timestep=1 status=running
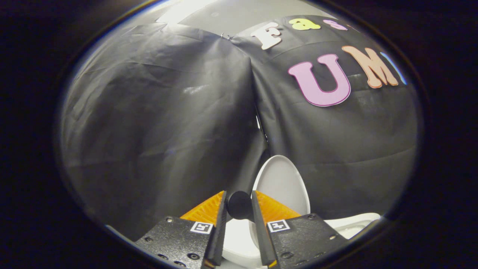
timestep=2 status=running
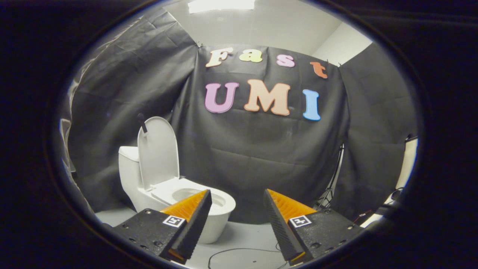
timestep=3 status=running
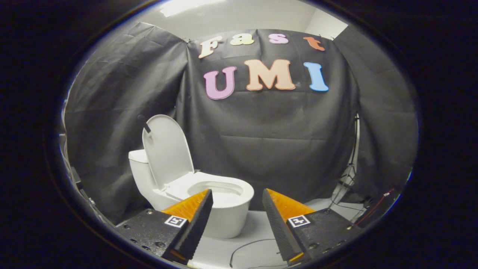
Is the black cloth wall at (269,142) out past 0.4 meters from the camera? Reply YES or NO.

YES.

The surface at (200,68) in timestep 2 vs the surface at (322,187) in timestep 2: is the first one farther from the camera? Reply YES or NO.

YES.

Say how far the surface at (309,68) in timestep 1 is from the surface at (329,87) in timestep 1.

The distance is about 0.133 meters.

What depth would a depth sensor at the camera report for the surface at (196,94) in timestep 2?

Around 0.828 meters.

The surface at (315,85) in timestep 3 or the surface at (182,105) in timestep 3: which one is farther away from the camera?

That would be the surface at (182,105) in timestep 3.

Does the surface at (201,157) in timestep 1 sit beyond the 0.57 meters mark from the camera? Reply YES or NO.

NO.

